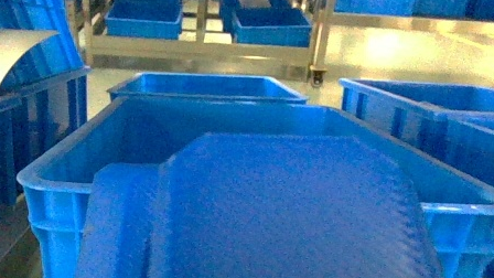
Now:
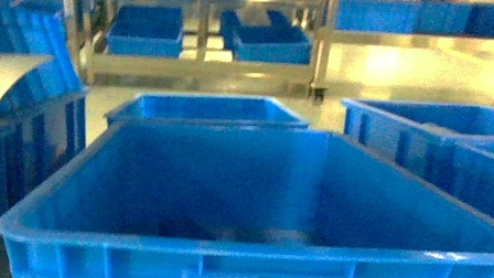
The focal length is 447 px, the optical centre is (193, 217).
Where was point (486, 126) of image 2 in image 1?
[480, 104]
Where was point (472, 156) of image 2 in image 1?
[463, 129]
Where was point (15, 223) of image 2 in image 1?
[34, 175]
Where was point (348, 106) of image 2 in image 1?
[346, 85]
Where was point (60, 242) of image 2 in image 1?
[75, 191]
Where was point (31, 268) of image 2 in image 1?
[48, 218]
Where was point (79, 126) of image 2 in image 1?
[81, 104]
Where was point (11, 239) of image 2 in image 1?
[30, 189]
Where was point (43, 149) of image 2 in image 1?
[46, 125]
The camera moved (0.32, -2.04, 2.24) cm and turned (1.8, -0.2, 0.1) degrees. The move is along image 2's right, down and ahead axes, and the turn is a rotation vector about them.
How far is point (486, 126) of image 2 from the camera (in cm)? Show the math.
Match in image 1: (480, 104)
Lens distortion: small
Without the rotation = (480, 104) rotated by (-1.8, 0.2, -0.1) degrees = (480, 118)
Shift in y = 118 - 126 = -8 px, too small to triangulate
Estimated depth: about 100.2 cm
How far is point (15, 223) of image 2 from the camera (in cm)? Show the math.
Match in image 1: (34, 175)
Lens distortion: small
Without the rotation = (34, 175) rotated by (-1.8, 0.2, -0.1) degrees = (36, 189)
Shift in y = 189 - 223 = -34 px
Pixels from centre = 189 - 217 = -28 px
Depth = (focal length * move down - pixels from centre * move ahead) / shift = (447 * (-2.04) - (-28) * 2.24) / (-34) = (-911.88 - (-62.72)) / (-34) = -849.16 / (-34) = 25.0 cm
